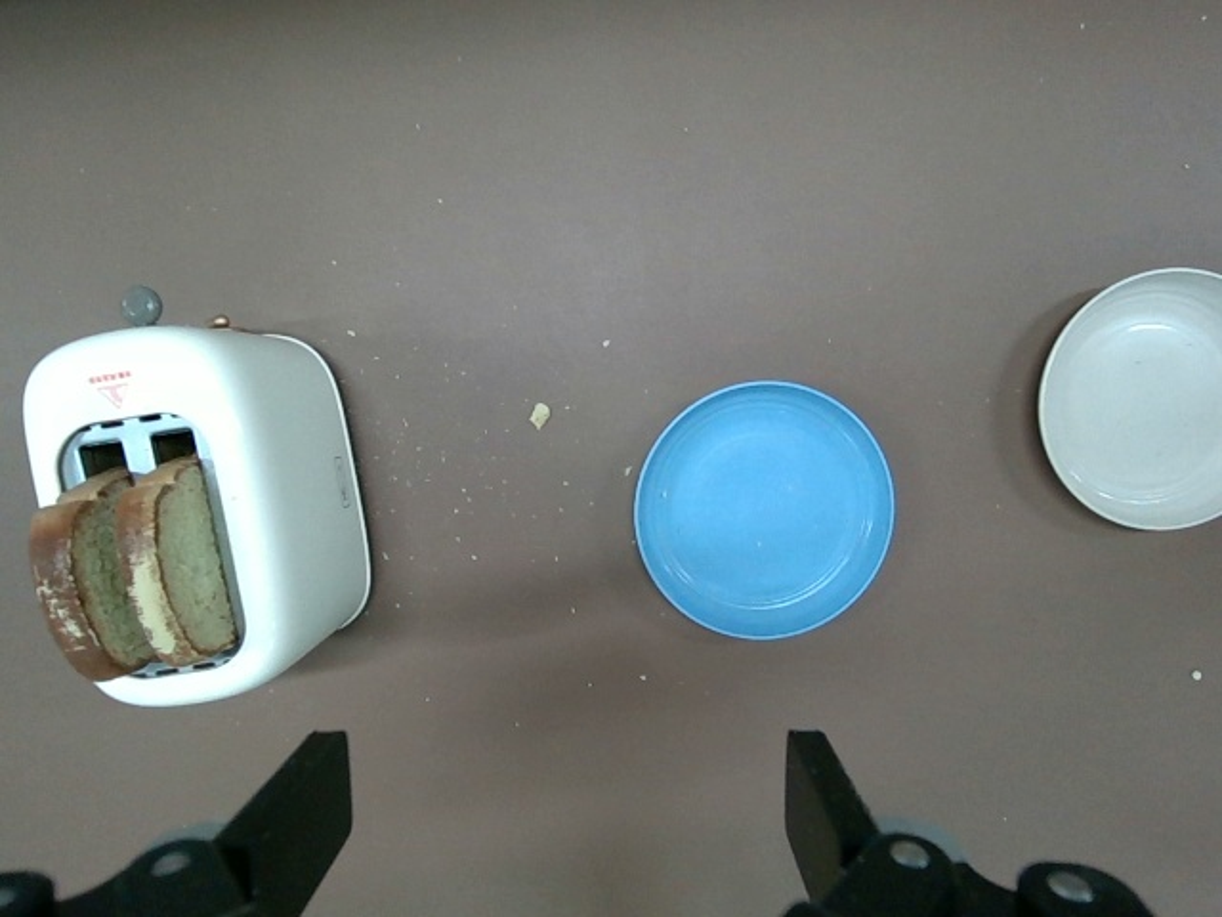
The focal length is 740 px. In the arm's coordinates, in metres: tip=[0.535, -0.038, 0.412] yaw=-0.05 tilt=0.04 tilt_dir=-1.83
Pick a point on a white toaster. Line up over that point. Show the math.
White toaster: pixel (287, 478)
Where the gripper would land: (608, 479)
Gap right in the picture ≈ -0.194 m
Gap up in the picture ≈ 0.022 m
Picture right, in the arm's axes = (cos(yaw), sin(yaw)) = (cos(-0.05), sin(-0.05)) = (0.999, -0.050)
Picture up, in the arm's axes = (-sin(yaw), cos(yaw)) = (0.050, 0.999)
Move = gap right × picture right + gap up × picture up = -0.194 × (0.999, -0.050) + 0.022 × (0.050, 0.999) = (-0.193, 0.032) m
Target = tip + move = (0.535, -0.038) + (-0.193, 0.032) = (0.342, -0.006) m
Distance to move = √((-0.193)² + 0.032²) = 0.196 m
Already lined up (within 0.02 m)? 0.196 ≥ 0.02, so no
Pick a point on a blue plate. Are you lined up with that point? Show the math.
Blue plate: pixel (764, 507)
Where the gripper would land: (608, 479)
Gap right in the picture ≈ 0.121 m
Gap up in the picture ≈ -0.024 m
Picture right, in the arm's axes = (cos(yaw), sin(yaw)) = (cos(-0.05), sin(-0.05)) = (0.999, -0.050)
Picture up, in the arm's axes = (-sin(yaw), cos(yaw)) = (0.050, 0.999)
Move = gap right × picture right + gap up × picture up = 0.121 × (0.999, -0.050) + (-0.024) × (0.050, 0.999) = (0.120, -0.030) m
Target = tip + move = (0.535, -0.038) + (0.120, -0.030) = (0.655, -0.068) m
Distance to move = √(0.120² + (-0.030)²) = 0.124 m
Lined up (within 0.02 m)? 0.124 ≥ 0.02, so no
